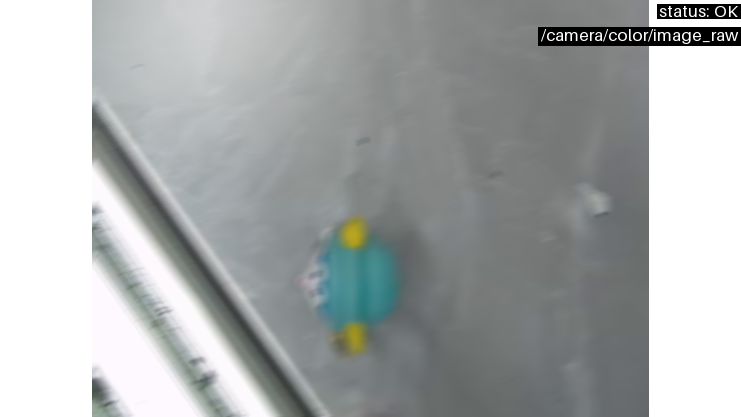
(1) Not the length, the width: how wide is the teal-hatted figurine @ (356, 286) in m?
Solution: About 0.027 m across.
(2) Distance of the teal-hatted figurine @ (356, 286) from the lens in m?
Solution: Somewhere near 0.162 m.
